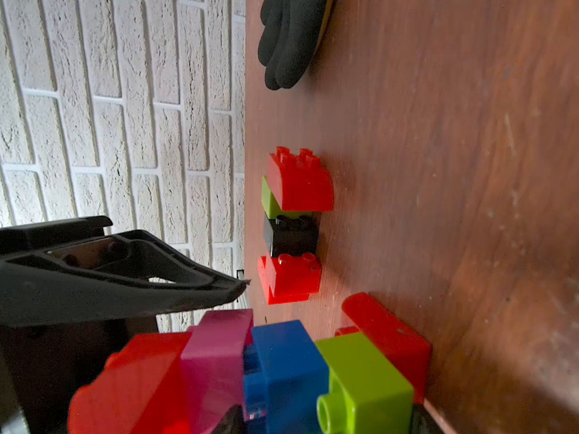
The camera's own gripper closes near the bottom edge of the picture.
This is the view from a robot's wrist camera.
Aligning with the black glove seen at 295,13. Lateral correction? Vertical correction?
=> left: 0.019 m and up: 0.123 m
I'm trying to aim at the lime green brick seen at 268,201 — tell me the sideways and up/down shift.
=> left: 0.042 m and up: 0.027 m
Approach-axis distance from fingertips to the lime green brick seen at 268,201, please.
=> 0.130 m
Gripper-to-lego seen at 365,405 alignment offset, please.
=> right: 0.009 m and up: 0.021 m
